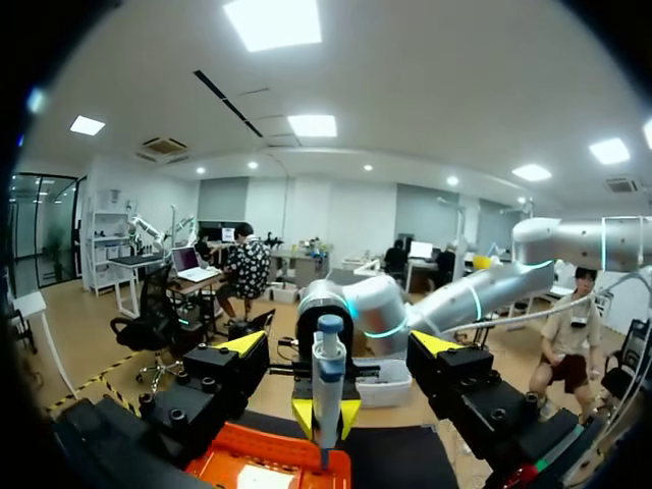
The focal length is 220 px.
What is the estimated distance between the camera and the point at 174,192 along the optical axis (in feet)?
13.72

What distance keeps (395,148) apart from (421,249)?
256.0 centimetres

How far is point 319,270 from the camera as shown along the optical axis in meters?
3.73

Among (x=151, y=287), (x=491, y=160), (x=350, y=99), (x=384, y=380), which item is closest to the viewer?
(x=151, y=287)

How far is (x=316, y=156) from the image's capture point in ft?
11.54

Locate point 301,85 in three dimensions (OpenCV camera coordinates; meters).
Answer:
(-0.344, -1.653, 1.604)

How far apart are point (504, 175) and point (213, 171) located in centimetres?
624.3

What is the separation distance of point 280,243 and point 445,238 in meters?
3.96

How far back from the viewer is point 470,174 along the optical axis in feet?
10.80

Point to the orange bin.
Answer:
(270, 464)

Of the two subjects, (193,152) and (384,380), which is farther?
(193,152)

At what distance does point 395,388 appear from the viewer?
1201 mm

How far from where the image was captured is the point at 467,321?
37.2 centimetres

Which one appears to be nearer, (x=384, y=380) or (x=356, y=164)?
(x=384, y=380)

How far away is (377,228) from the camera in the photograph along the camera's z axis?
194.83 inches

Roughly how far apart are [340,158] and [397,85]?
2.12 m

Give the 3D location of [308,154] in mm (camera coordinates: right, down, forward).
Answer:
(-483, -1719, 3394)

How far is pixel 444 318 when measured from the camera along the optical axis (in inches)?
14.97
